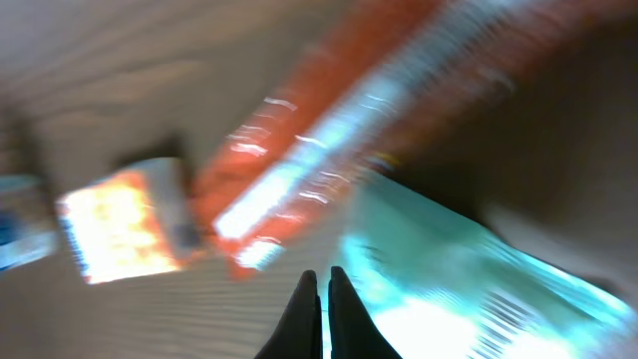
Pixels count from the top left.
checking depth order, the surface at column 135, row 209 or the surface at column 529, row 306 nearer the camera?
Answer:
The surface at column 529, row 306.
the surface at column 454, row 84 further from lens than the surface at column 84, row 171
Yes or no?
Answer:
No.
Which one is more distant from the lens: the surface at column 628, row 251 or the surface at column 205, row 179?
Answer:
The surface at column 205, row 179.
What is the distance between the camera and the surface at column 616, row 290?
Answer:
Roughly 10 cm.
